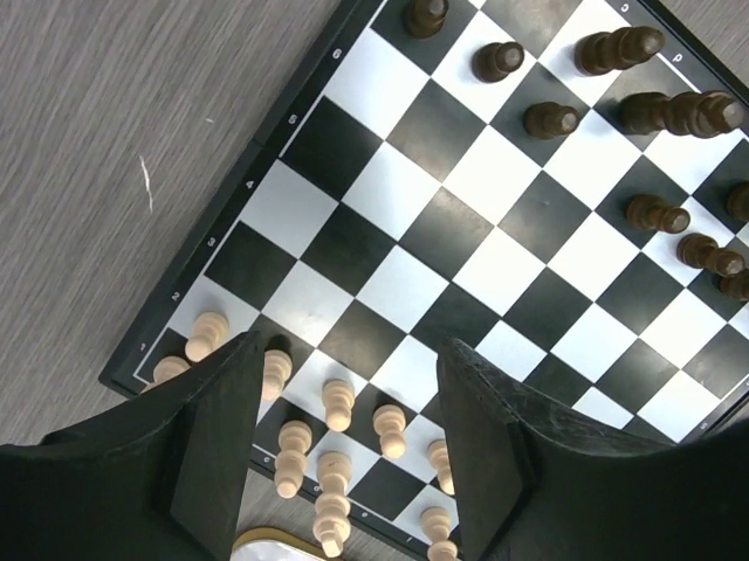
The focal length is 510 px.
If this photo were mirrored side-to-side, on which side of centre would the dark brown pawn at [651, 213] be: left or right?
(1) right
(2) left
2
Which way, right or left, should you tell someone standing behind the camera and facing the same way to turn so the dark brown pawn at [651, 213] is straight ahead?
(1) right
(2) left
1
